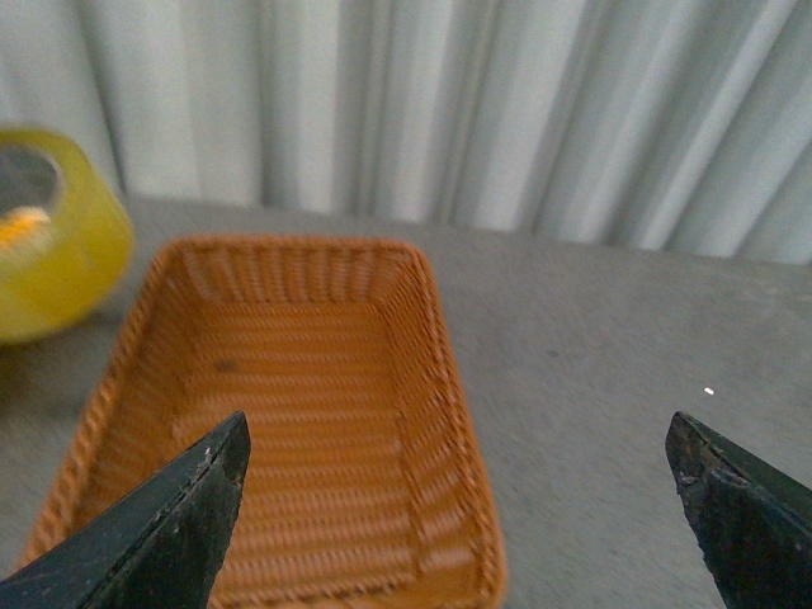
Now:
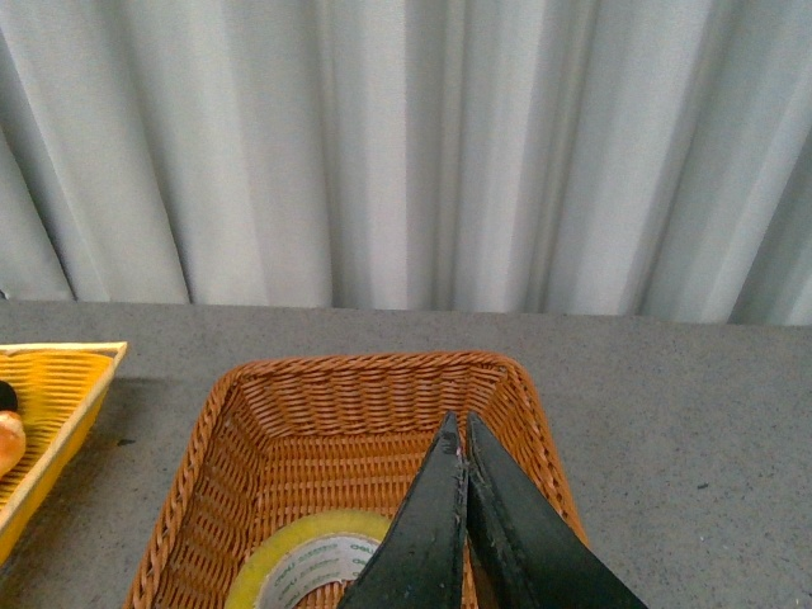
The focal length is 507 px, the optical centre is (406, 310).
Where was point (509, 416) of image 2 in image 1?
[408, 290]
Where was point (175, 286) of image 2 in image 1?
[108, 175]
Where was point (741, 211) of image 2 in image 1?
[613, 147]
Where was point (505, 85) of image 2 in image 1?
[427, 12]
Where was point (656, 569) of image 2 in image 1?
[508, 402]
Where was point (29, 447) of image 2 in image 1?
out of view
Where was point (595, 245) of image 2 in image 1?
[496, 168]
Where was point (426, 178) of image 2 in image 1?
[353, 91]
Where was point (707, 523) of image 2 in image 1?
[550, 376]
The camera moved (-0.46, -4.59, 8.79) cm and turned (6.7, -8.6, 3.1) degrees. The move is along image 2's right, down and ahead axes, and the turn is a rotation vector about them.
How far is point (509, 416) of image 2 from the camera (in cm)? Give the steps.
Match in image 1: (408, 290)
Lens distortion: small
With the camera's turn undone = (408, 290) rotated by (-6.7, 8.6, -3.1) degrees = (485, 347)
Parallax in y = 347 − 416 = -69 px
Pixels from centre = 347 − 310 = 37 px
Depth = (focal length × move down − pixels from centre × move ahead) ÷ parallax = (507 × (-4.59) − 37 × 8.79) ÷ (-69) = (-2327.13 − 325.23) ÷ (-69) = -2652.36 ÷ (-69) = 38.4 cm
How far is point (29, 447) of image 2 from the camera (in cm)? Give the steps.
Match in image 1: out of view, so can't triangulate
Estimated depth ≈ 40.6 cm
